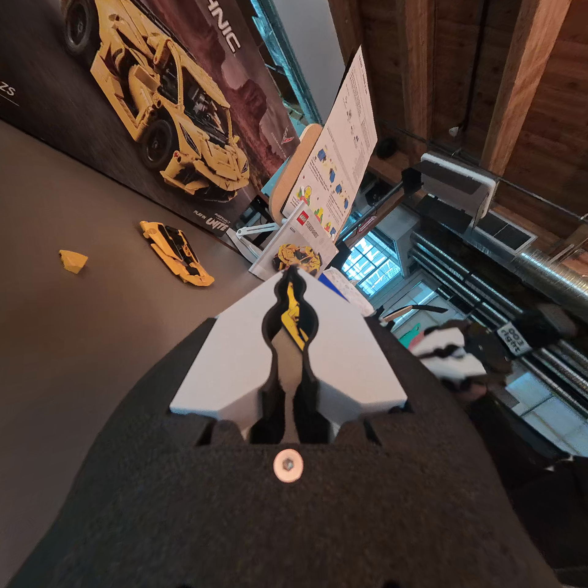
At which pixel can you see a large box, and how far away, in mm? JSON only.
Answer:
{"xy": [152, 105], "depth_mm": 303}

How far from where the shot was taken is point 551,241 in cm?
352.8

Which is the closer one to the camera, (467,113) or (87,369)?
(87,369)

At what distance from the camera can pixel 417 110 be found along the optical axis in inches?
135.20

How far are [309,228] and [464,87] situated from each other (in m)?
3.907

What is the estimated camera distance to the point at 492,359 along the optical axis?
326mm

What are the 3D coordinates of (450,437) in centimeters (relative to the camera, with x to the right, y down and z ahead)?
(3.7, 3.4, 5.8)

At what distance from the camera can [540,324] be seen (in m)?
0.294

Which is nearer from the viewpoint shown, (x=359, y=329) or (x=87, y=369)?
(x=359, y=329)

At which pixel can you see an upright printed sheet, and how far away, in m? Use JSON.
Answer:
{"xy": [343, 149], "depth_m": 0.655}

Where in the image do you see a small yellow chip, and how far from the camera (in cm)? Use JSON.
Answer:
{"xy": [73, 261], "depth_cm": 17.4}

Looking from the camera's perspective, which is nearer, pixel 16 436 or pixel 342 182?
pixel 16 436

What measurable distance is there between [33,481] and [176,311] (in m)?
0.150

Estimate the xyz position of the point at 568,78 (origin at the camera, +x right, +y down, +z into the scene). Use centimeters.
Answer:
(241.4, -189.7, 216.9)

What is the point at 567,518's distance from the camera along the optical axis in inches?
12.41

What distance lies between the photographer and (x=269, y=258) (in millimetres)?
553

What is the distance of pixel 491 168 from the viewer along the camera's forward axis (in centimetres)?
309.6

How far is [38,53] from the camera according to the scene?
222 mm

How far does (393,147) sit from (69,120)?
18.818ft

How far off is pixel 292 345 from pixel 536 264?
402.0 cm

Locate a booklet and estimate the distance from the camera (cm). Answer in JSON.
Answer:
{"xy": [294, 246], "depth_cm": 58.1}
